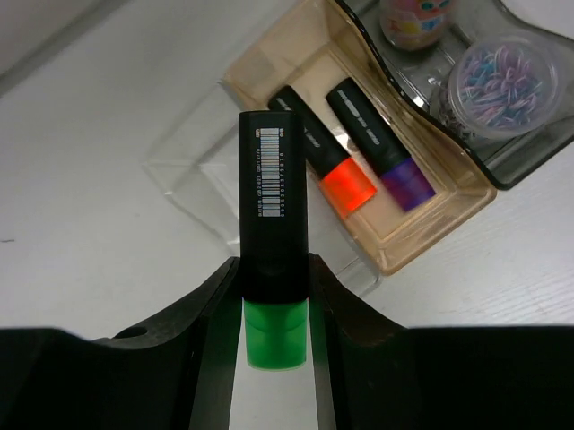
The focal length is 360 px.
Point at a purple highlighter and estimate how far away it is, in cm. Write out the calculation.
Position in the image: (381, 148)
Endpoints: (337, 86), (421, 204)
Size in the image = sqrt((421 - 337)^2 + (204 - 86)^2) = 145 px
Physical size: about 10.4 cm
Distance from the camera = focal length * physical size / size in the image = 360 * 10.4 / 145 = 25.8 cm
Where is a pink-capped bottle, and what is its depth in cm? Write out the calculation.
Position in the image: (414, 21)
Endpoints: (380, 25), (449, 25)
Size in the image = 449 - 380 = 69 px
Physical size: about 4.3 cm
Distance from the camera = focal length * physical size / size in the image = 360 * 4.3 / 69 = 22.4 cm
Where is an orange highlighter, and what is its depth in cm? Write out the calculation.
Position in the image: (323, 161)
Endpoints: (278, 92), (360, 206)
Size in the image = sqrt((360 - 278)^2 + (206 - 92)^2) = 140 px
Physical size: about 10.4 cm
Distance from the camera = focal length * physical size / size in the image = 360 * 10.4 / 140 = 26.7 cm
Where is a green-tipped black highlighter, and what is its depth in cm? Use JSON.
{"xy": [273, 225], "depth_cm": 13.2}
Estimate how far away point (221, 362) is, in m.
0.088
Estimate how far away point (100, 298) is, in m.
0.326
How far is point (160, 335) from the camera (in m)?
0.071
